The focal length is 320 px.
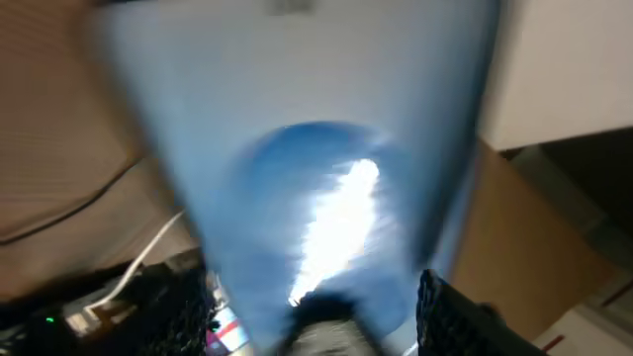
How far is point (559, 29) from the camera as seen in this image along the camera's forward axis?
1.303 feet

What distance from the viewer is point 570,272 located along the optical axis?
782 mm

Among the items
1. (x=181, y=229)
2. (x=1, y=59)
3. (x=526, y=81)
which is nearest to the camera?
(x=1, y=59)

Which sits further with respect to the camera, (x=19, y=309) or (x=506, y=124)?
(x=506, y=124)

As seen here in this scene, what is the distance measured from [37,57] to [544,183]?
1.073m

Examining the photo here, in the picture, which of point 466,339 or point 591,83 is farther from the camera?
point 591,83

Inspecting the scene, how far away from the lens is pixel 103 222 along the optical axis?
40.3 centimetres

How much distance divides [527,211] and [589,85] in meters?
0.466

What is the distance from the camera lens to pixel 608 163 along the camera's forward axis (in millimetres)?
764

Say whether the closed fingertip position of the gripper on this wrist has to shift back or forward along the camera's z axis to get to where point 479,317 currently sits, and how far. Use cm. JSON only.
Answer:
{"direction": "back", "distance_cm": 2.6}

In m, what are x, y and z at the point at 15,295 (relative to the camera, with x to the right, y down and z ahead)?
(-0.370, 0.143, 0.388)

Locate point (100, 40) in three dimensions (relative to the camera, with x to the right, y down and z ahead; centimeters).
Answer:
(-13.8, -8.7, 20.1)

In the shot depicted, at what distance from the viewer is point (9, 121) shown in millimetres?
201

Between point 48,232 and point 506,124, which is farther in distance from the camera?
point 506,124

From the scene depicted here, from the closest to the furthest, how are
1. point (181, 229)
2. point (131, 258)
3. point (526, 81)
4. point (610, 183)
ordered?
point (526, 81), point (131, 258), point (181, 229), point (610, 183)

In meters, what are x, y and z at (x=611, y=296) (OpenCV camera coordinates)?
(2.122, 0.854, 2.304)

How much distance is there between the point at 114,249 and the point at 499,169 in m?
0.862

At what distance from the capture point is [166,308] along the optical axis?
0.070 m

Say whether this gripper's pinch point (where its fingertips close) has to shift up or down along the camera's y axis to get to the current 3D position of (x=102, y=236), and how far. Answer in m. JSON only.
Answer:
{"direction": "down", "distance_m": 0.046}

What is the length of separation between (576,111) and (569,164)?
47.4 centimetres

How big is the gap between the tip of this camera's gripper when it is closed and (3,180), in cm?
27.2

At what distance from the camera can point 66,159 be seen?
10.41 inches

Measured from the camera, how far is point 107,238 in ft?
1.473

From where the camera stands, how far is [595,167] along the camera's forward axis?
0.793m

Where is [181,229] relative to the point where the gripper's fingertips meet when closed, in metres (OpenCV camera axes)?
(-0.288, 0.075, 0.578)

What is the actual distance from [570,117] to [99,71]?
2.021 ft

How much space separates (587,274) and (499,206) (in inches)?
10.01
